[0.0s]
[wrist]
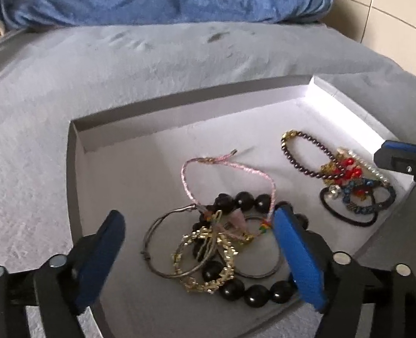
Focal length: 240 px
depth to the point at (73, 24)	22.8 inches.
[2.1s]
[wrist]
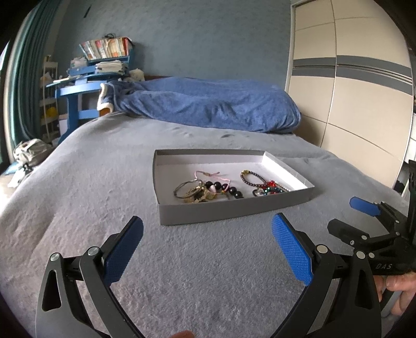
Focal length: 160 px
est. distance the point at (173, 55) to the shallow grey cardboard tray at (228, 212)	71.5 inches.
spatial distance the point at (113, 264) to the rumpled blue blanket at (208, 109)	39.1 inches.
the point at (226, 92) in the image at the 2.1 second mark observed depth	42.1 inches.
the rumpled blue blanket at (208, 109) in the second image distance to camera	37.5 inches.
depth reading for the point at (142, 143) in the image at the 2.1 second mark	18.8 inches.
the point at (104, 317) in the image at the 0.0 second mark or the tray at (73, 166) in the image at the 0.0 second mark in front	The point at (104, 317) in the image at the 0.0 second mark.
